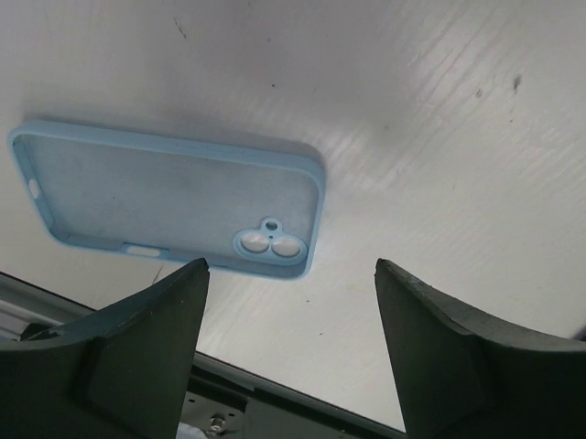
Roughly how much farther back than the spot at <110, 399> is the spot at <53, 80>?
[a] 0.081 m
[b] 0.141 m
[a]
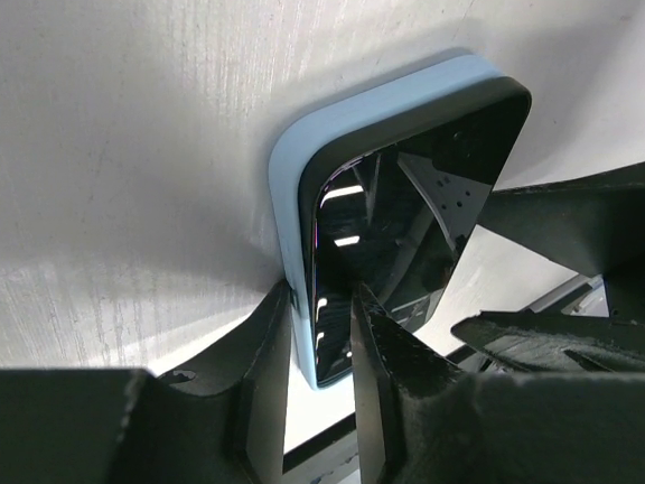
Roughly how much farther back than the pale blue phone case at <284, 166> is the spot at <534, 216>?
[a] 0.077 m
[b] 0.119 m
[c] 0.184 m
[a]
